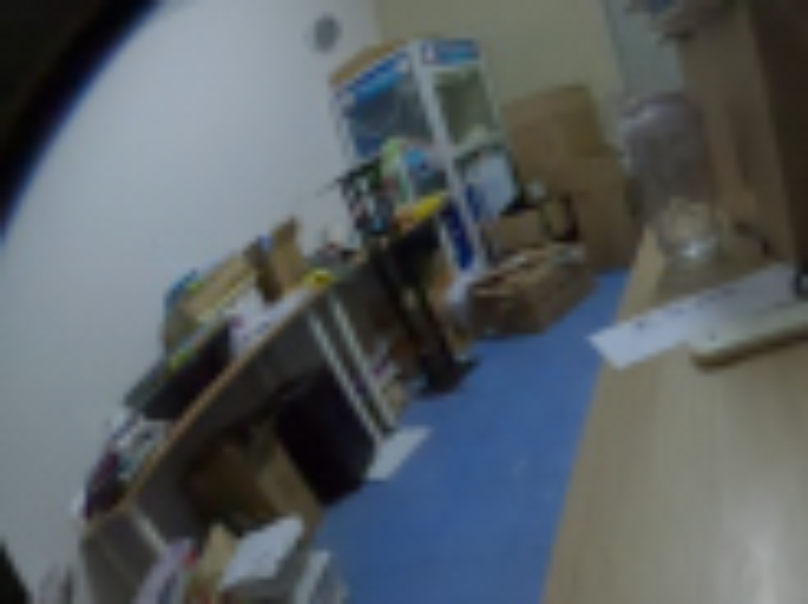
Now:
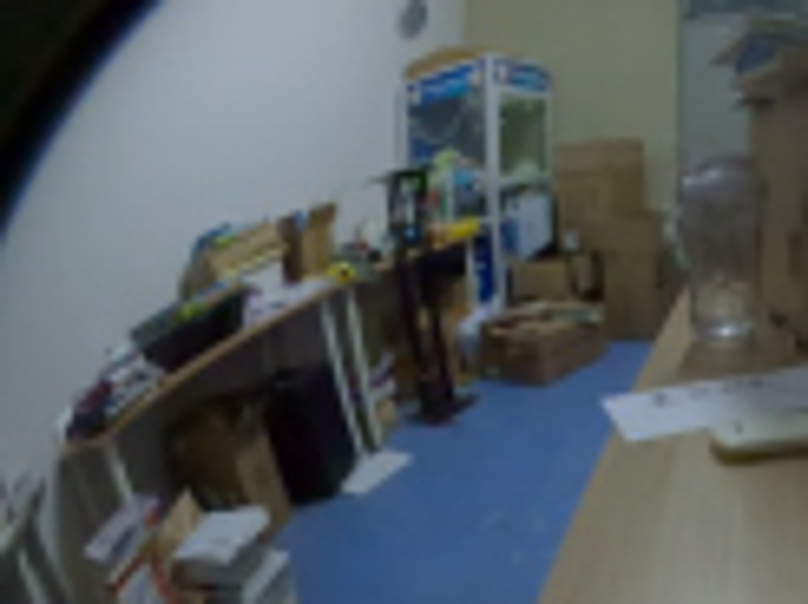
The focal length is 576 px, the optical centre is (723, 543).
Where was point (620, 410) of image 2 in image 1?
[606, 342]
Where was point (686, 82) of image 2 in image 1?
[615, 18]
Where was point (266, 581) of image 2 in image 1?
[312, 583]
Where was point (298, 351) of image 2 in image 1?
[295, 362]
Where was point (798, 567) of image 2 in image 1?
[777, 447]
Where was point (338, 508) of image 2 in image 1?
[367, 496]
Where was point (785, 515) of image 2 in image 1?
[762, 405]
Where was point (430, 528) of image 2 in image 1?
[460, 492]
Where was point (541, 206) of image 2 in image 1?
[500, 166]
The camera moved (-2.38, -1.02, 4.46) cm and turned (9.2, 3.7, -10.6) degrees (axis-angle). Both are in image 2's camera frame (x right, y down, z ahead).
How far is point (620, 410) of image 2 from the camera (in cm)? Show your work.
In image 1: (606, 342)
Lens distortion: too large to triangulate
Estimated depth ~ 45.7 cm
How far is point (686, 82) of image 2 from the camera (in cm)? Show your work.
In image 1: (615, 18)
Lens distortion: too large to triangulate
Estimated depth ~ 266.3 cm
